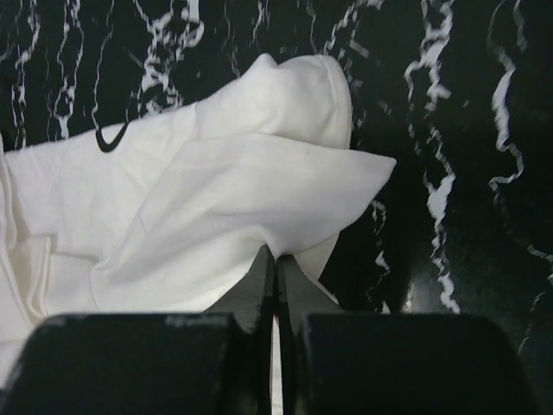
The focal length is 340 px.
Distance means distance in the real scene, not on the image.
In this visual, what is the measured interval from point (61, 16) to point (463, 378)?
433 mm

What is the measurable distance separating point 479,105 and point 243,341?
22.6 centimetres

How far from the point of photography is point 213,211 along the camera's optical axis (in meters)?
0.19

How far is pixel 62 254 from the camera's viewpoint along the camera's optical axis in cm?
29.4

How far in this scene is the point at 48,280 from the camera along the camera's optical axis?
29.6 centimetres

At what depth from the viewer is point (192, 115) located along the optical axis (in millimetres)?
252

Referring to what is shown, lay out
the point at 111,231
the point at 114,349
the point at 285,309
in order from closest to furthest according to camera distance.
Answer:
1. the point at 114,349
2. the point at 285,309
3. the point at 111,231

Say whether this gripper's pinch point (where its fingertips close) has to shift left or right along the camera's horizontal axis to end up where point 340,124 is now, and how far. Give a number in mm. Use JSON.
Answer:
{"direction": "right", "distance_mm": 36}

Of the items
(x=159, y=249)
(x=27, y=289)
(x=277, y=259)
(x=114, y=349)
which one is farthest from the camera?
(x=27, y=289)

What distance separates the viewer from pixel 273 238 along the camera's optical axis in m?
0.15

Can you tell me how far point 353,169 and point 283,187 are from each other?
0.04m

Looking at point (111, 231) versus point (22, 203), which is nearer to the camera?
point (111, 231)

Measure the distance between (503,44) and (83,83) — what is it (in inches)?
13.36

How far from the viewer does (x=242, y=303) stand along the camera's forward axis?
0.284 ft

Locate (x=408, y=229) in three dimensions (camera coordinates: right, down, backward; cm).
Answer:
(8.1, 1.2, -21.4)

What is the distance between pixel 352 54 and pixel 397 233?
0.422 ft

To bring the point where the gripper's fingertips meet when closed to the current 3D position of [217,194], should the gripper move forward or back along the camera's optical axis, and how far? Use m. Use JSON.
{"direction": "forward", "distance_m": 0.036}

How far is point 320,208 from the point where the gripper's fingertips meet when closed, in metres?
0.03

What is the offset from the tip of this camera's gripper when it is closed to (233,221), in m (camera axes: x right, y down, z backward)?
(-0.022, -0.014, -0.026)

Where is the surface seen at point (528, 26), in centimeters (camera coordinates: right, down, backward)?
(15.3, -11.4, -20.6)

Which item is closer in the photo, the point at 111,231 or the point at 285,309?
the point at 285,309

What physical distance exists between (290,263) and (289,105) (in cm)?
9.9

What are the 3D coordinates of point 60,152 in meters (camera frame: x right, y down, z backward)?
(-0.202, -0.054, -0.309)

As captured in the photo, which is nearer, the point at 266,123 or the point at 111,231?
the point at 266,123

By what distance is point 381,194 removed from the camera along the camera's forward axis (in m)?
0.22

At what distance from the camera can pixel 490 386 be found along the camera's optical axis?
0.03 m

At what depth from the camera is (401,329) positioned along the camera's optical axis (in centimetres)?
3.3
